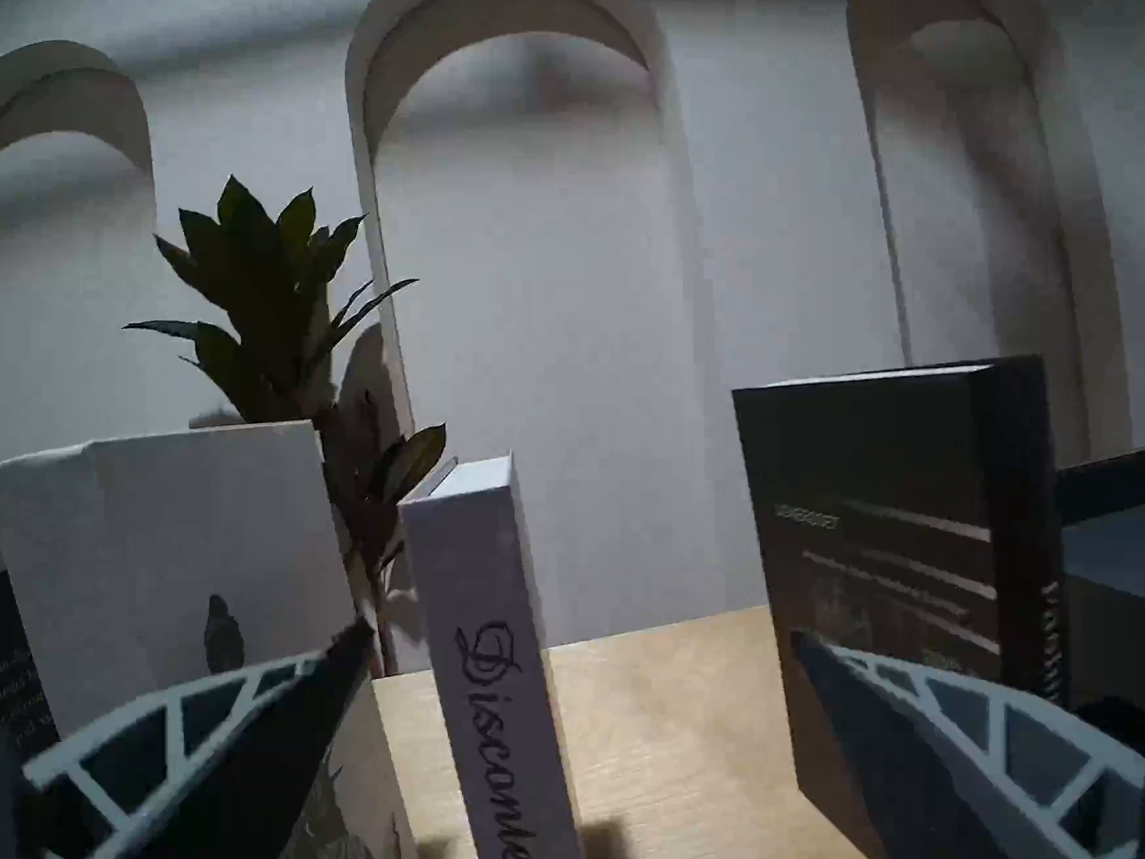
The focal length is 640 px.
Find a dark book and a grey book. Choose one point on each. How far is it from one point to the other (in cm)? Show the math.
Dark book: pixel (898, 486), depth ~ 23.1 cm
Grey book: pixel (466, 540), depth ~ 16.8 cm
Offset across the image ~ 14.7 cm
Depth offset = 23.1 - 16.8 = 6.3 cm
Distance = sqrt(offset across the image**2 + depth offset**2) = sqrt(14.7**2 + 6.3**2) = 16.0 cm
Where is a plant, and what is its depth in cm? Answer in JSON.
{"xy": [261, 268], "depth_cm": 114.7}
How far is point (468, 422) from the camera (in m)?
1.70
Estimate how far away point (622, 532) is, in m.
1.77
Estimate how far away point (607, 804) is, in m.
0.40
